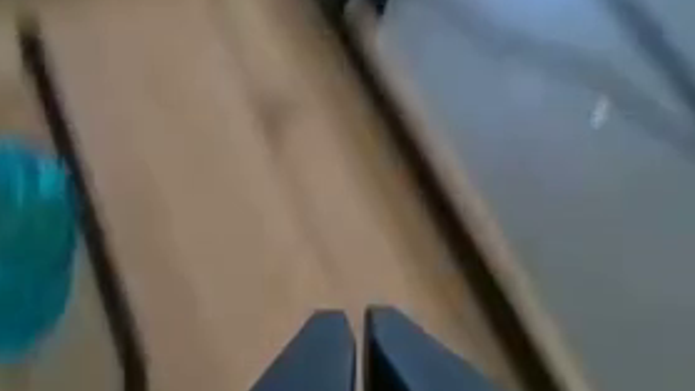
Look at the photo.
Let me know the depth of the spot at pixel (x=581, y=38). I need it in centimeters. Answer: roughly 206.8 cm
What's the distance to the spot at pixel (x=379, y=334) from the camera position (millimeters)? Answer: roughly 95 mm
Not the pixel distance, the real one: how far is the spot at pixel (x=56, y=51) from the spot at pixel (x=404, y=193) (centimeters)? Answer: roughly 29.8 cm
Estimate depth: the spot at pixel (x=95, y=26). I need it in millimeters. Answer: roughly 648 mm
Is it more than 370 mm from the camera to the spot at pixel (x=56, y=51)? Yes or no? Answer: yes
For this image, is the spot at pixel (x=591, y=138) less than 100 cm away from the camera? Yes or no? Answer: no
